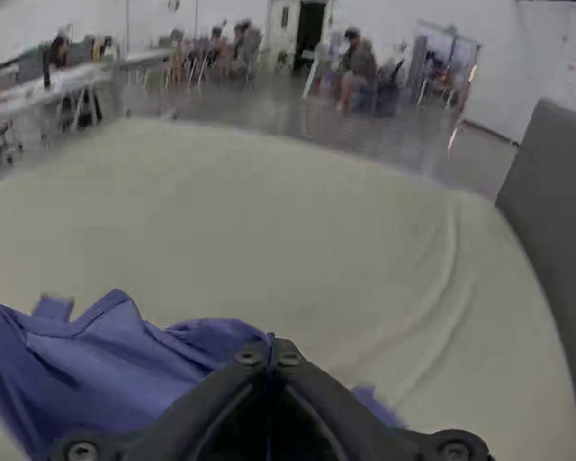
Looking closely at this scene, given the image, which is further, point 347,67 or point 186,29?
point 186,29

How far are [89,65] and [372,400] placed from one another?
271.1cm

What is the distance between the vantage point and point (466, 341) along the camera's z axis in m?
0.441

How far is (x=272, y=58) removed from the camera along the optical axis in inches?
224.87

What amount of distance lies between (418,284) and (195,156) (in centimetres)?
79.7

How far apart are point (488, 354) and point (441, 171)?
8.517 feet

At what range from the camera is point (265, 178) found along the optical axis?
0.815 metres

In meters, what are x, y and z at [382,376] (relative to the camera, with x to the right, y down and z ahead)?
(0.159, 0.238, 0.384)

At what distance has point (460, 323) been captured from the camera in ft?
1.557

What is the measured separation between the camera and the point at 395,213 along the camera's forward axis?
764 mm

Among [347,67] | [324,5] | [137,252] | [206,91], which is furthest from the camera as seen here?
[324,5]

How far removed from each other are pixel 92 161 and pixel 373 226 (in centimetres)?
97.4

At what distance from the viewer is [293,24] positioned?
16.780 ft

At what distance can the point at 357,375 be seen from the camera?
383 mm

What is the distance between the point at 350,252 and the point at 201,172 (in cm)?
51.0

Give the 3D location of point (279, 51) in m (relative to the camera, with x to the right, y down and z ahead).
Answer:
(-0.140, -4.307, 5.589)

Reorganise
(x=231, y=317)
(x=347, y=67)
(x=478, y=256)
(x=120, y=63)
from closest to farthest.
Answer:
1. (x=231, y=317)
2. (x=478, y=256)
3. (x=120, y=63)
4. (x=347, y=67)

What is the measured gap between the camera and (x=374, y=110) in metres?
4.018

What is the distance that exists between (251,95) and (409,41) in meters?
4.092

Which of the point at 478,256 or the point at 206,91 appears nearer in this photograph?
the point at 478,256

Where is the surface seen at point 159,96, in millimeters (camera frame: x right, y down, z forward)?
(-1965, -2096, 3535)

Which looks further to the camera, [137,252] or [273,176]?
[273,176]

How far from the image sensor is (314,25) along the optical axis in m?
5.043
